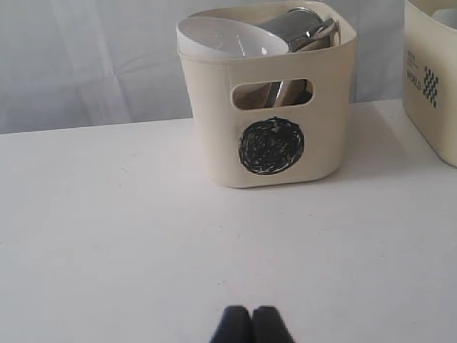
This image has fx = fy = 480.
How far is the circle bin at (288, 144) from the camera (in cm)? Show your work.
Actual size ≈ 17.6 cm
Edge pixels: (191, 102), (350, 85)
Size in pixels = √((350 - 191)² + (102 - 85)²) = 160 px
Distance = focal length × actual size / size in pixels = 480 × 17.6 / 160 = 52.8 cm
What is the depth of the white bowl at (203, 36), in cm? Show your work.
Actual size ≈ 11.4 cm
Edge pixels: (178, 37), (279, 37)
Size in pixels = 279 - 178 = 101 px
Distance = focal length × actual size / size in pixels = 480 × 11.4 / 101 = 54.2 cm
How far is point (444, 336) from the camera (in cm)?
35.9
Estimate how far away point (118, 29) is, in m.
0.792
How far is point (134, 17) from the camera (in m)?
0.784
